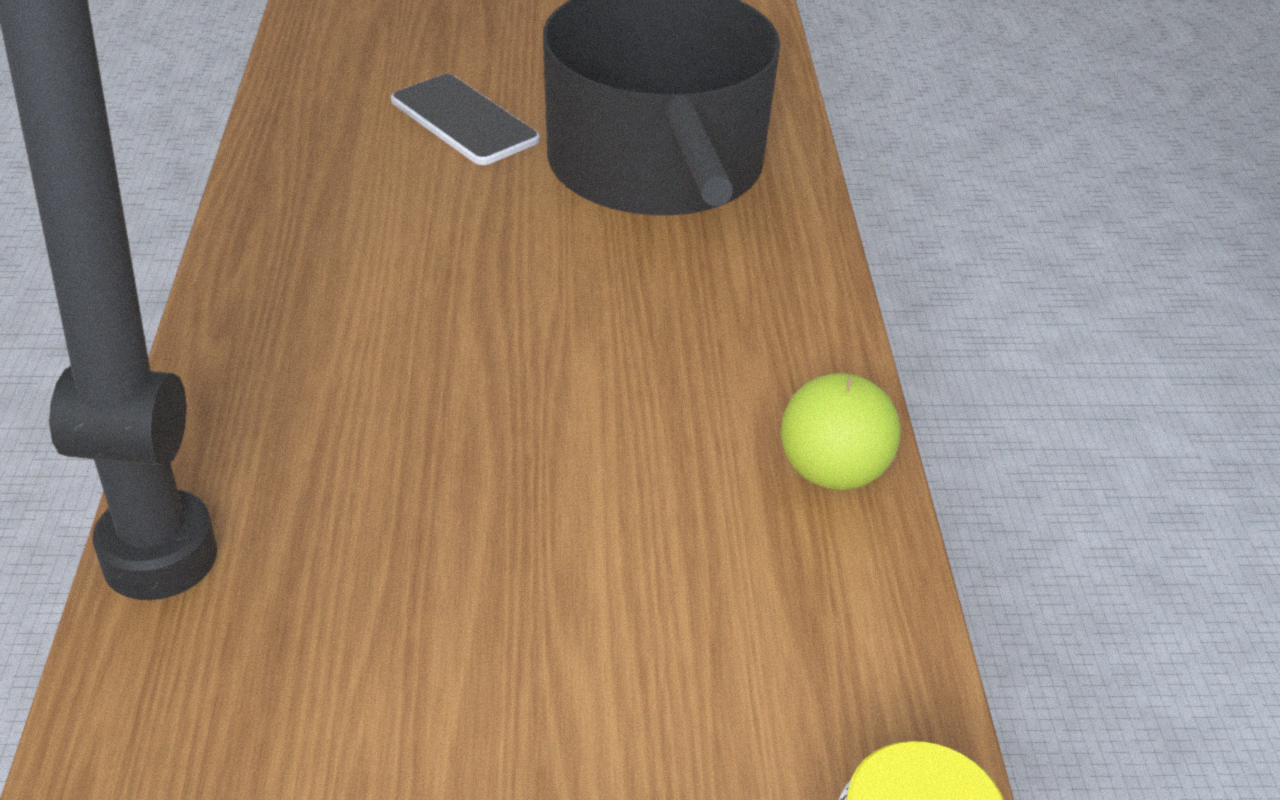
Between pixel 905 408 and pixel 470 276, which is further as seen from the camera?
pixel 470 276

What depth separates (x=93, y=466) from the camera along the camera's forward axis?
6.173 ft

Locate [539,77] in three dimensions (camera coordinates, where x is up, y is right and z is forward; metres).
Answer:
(0.310, -0.097, 1.356)

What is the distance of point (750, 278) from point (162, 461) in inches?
19.94

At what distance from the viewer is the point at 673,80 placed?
131.6cm

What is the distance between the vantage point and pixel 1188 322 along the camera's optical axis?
7.241 feet

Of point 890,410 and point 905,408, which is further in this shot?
point 905,408

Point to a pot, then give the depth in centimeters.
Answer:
(636, 129), 113.4 centimeters

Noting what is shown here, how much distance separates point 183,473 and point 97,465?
13.4 cm

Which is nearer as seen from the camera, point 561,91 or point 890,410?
point 890,410

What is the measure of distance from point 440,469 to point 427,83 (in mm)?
508

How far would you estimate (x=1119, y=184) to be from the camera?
2497mm

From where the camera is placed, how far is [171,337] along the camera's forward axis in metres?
1.047

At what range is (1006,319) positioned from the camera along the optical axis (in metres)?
2.195

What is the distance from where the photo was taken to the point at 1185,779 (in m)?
1.582

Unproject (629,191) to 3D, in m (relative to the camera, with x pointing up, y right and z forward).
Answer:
(0.174, -0.009, 1.176)

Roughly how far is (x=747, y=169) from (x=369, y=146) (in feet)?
1.106

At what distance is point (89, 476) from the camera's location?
1.867 m
